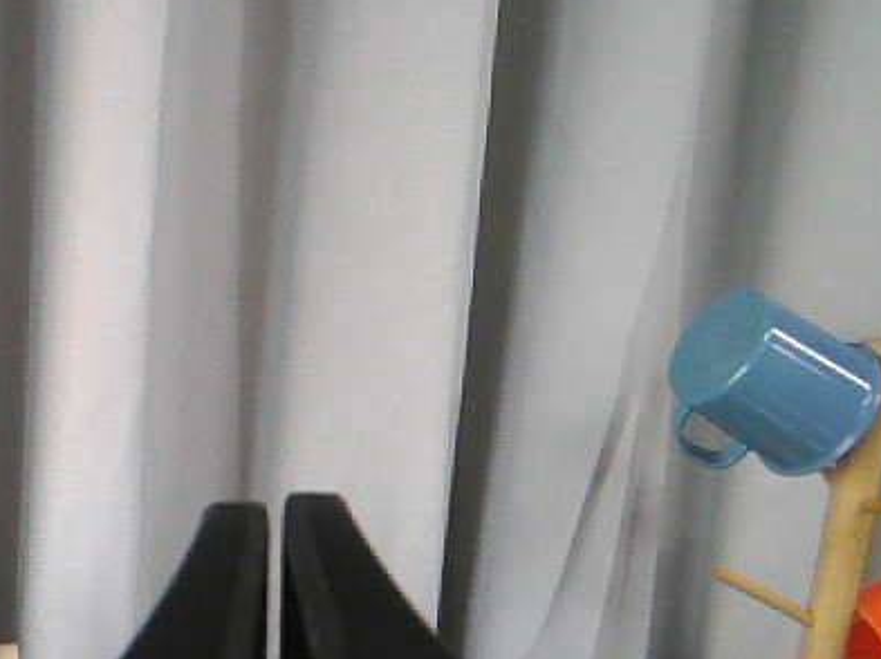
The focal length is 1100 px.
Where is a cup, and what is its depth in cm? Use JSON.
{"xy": [783, 386], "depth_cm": 51.2}
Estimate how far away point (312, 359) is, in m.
0.608
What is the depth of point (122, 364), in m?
0.546
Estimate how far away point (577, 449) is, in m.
0.651
